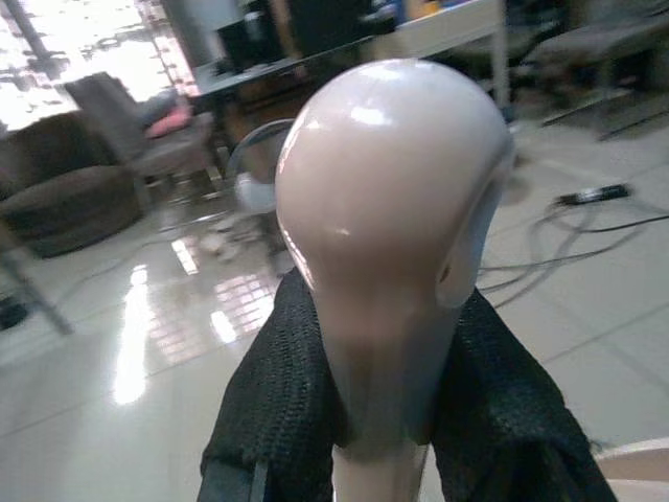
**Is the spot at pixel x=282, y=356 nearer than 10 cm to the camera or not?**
yes

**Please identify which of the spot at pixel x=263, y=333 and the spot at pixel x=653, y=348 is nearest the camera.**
the spot at pixel x=263, y=333

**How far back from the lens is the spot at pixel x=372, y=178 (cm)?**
about 5.4 cm

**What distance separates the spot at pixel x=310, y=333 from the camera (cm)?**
about 6.4 cm

